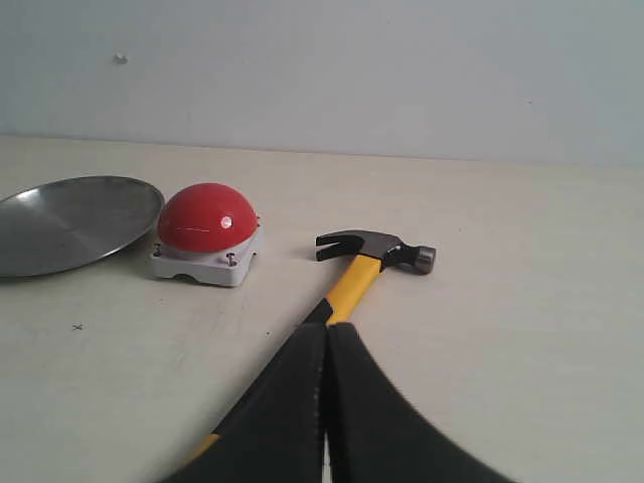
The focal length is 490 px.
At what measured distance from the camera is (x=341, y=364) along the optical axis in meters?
0.095

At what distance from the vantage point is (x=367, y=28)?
2.009 ft

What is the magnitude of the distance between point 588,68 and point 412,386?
456mm

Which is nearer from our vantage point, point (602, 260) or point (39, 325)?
point (39, 325)

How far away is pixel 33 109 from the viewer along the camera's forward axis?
788 mm

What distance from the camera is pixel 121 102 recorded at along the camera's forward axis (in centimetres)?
74.7

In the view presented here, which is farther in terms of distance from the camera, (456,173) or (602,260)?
(456,173)

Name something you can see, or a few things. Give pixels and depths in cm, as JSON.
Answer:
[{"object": "red button", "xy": [205, 216], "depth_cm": 43.2}, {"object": "hammer", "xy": [354, 282], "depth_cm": 39.9}, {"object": "plate", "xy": [71, 221], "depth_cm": 54.9}]

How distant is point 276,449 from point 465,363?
1.030ft

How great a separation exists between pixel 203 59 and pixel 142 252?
0.315 meters

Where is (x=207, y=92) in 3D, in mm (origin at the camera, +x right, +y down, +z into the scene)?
(-160, -186, 706)

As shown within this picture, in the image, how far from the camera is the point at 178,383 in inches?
13.59

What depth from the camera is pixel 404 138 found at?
0.678 m

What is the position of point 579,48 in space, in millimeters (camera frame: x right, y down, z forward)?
(296, -200, 575)

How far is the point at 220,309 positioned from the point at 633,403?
0.991ft

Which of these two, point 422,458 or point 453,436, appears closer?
point 422,458

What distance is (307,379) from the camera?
89mm

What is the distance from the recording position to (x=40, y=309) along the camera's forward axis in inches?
16.56
